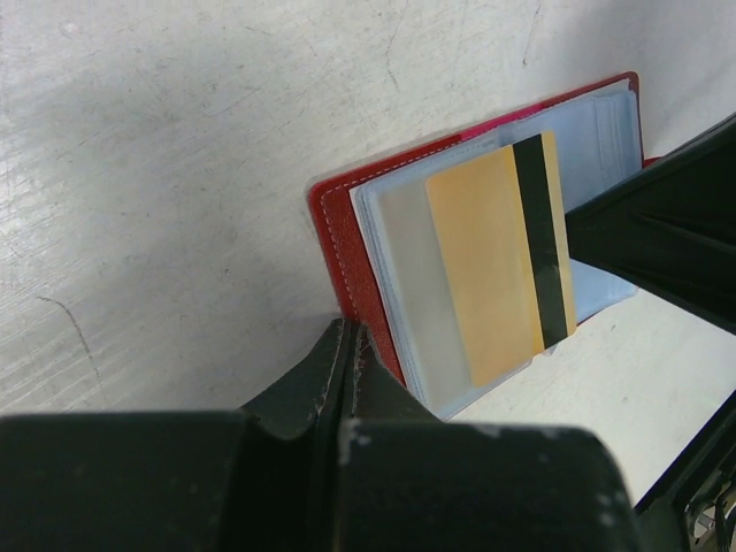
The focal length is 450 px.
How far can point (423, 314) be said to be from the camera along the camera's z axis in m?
0.16

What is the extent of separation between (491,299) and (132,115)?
12.9 centimetres

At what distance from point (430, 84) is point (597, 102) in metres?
0.08

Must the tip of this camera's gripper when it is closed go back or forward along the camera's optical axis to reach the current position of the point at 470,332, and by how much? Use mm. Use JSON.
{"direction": "forward", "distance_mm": 20}

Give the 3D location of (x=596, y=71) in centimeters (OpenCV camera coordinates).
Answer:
(9.5, -8.6, 18.4)

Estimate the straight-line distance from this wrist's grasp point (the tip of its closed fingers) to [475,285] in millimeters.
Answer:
50

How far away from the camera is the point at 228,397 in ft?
0.45

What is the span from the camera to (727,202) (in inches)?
5.09

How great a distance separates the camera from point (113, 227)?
113mm

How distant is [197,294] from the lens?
12.6cm

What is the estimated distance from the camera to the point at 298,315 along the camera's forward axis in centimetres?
14.3

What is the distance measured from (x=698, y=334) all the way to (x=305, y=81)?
290mm

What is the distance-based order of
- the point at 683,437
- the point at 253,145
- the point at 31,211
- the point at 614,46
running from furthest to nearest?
1. the point at 683,437
2. the point at 614,46
3. the point at 253,145
4. the point at 31,211

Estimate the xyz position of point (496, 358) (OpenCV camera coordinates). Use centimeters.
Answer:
(5.1, 3.0, 17.7)

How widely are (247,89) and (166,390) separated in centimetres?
8.7

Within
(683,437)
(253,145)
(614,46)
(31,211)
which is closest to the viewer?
(31,211)

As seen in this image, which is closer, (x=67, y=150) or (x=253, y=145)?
(x=67, y=150)

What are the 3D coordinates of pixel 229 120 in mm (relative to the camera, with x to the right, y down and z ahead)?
(-36, -43, 120)

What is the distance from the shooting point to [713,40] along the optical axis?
0.719 ft

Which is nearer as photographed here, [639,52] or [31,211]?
[31,211]

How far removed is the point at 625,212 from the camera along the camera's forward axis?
0.15 m

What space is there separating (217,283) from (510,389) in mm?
139

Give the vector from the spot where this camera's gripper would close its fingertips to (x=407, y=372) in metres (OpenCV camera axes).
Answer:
(0.020, 0.015, 0.013)

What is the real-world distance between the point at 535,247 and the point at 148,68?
138 millimetres

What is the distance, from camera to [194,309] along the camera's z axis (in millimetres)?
127

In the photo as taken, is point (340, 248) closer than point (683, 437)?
Yes

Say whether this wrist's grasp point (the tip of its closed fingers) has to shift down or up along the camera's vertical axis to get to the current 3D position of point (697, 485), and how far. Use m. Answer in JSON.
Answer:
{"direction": "down", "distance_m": 0.130}
